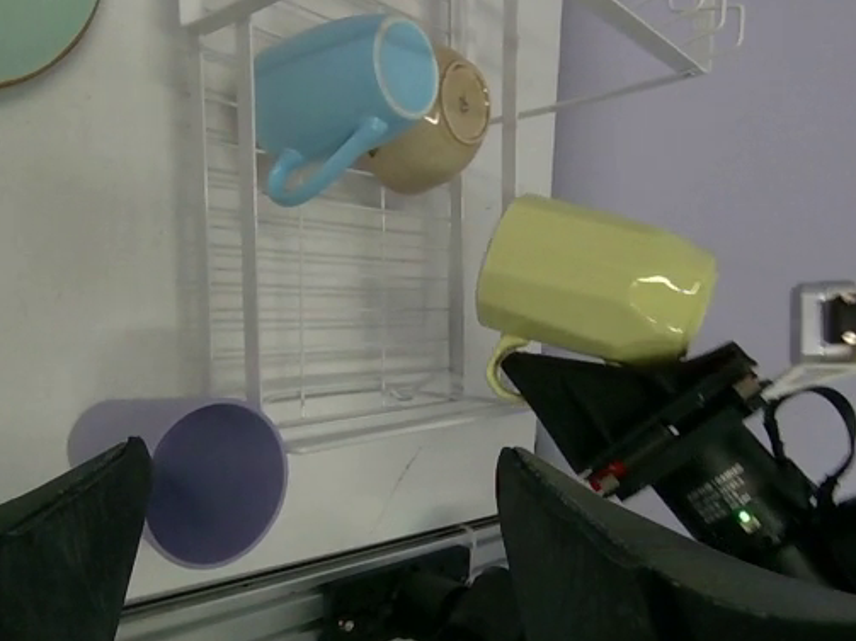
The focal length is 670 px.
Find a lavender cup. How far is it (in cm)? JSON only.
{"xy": [211, 485], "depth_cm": 39.1}
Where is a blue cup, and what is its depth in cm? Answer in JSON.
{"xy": [325, 77], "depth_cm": 37.5}
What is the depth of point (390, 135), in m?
0.398
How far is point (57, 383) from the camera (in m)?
0.403
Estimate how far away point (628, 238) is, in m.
0.347
